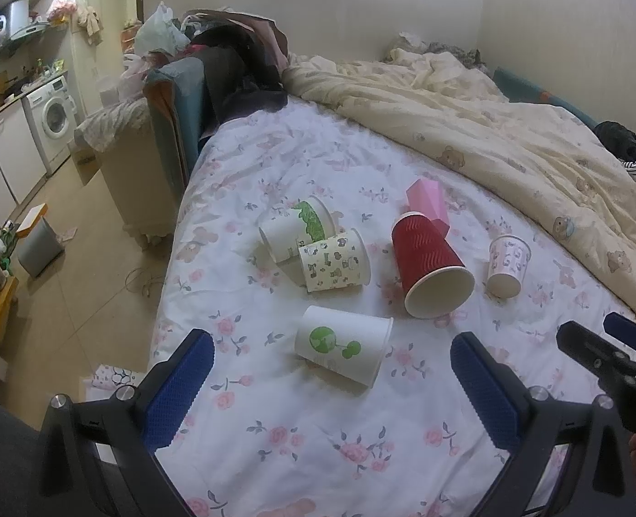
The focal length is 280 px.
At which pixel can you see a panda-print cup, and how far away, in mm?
(334, 263), 306 mm

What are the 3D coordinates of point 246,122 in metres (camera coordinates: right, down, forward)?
(-0.183, -0.339, 0.630)

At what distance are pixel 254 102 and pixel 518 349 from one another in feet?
2.995

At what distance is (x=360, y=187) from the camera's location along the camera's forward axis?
50.1cm

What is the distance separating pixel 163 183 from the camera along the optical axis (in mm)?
742

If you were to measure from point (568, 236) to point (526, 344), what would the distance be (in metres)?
0.279

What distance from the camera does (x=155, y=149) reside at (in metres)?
0.644

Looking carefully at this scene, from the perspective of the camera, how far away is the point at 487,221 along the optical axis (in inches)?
17.39

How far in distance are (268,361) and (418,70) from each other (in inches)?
53.69

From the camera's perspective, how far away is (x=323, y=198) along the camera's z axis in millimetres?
468

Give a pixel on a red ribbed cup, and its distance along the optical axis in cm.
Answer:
(428, 263), 28.7 cm

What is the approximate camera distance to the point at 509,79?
1032 millimetres

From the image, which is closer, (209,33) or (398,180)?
(398,180)

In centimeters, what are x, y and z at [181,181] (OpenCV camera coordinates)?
(-29.2, -16.1, 53.2)

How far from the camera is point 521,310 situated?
32.4 centimetres

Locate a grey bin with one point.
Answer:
[40,244]

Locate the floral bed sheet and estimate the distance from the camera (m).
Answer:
(311, 452), 0.208 m

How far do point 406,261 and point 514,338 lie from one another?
0.186 metres

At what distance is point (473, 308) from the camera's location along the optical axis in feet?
1.075

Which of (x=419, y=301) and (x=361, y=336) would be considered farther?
(x=419, y=301)

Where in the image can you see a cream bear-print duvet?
[488,128]

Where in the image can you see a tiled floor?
[87, 243]

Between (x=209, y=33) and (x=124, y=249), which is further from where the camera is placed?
(x=124, y=249)
